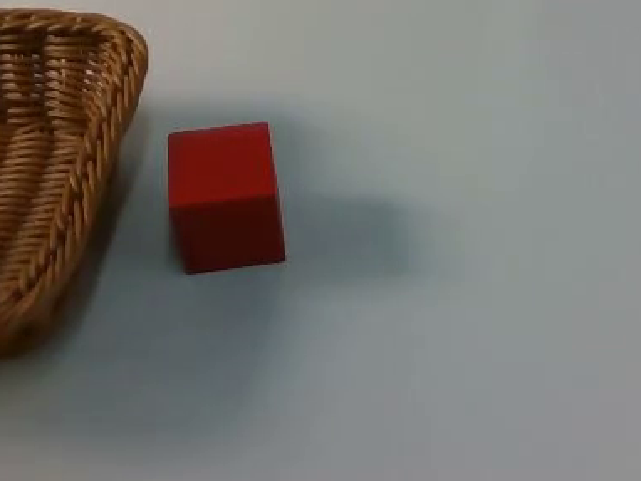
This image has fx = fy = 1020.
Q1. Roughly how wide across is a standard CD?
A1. About 12 centimetres

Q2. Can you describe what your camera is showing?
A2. A plain red cube sits on a pale, smooth surface beside a brown woven basket that is partly cut off at the left edge.

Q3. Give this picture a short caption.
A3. Red block beside a woven basket

Q4. which of pixel column 331, row 42 and pixel column 427, row 433 does the camera see from farther away
A4. pixel column 331, row 42

Q5. Is pixel column 574, row 129 further away from the camera than the cube @ column 227, row 196? Write 1 for yes and 0 for no.
A5. 1

Q6. Between the cube @ column 227, row 196 and pixel column 537, row 136, what's the distance? Answer in centimetres.
A6. 18.4

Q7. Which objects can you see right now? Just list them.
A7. A red cube and a wicker basket

